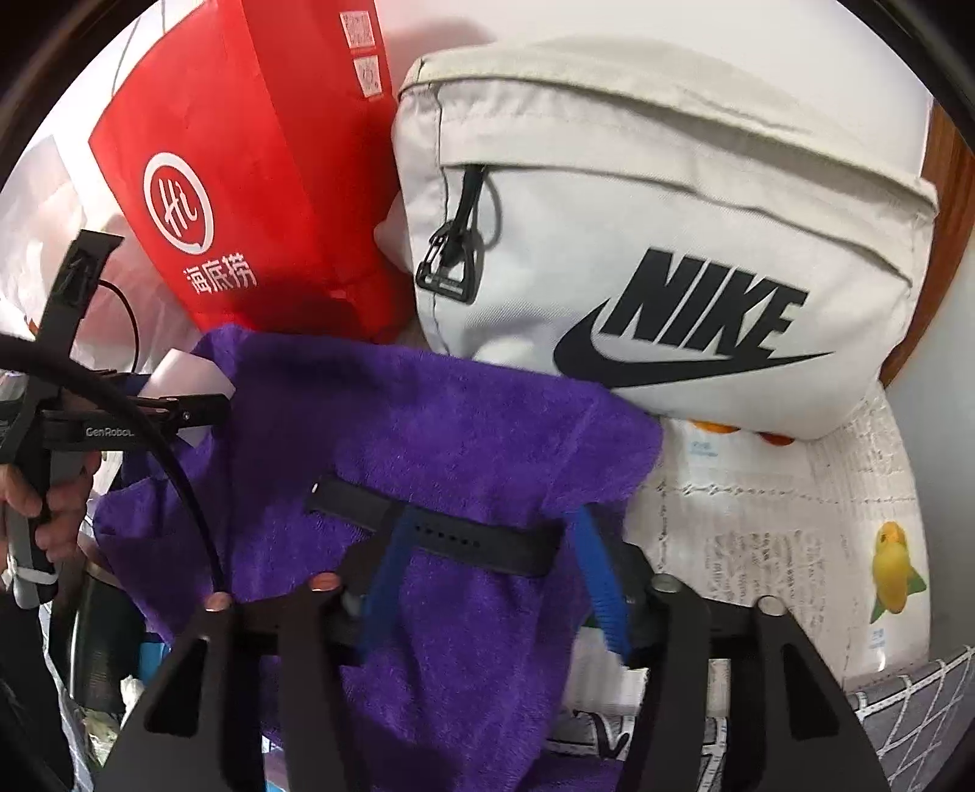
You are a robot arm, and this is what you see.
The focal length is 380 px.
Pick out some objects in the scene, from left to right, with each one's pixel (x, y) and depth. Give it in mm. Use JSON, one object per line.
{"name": "purple towel", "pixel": [464, 694], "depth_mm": 122}
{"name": "black strap", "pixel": [501, 549], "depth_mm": 161}
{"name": "white Nike bag", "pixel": [665, 227], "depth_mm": 125}

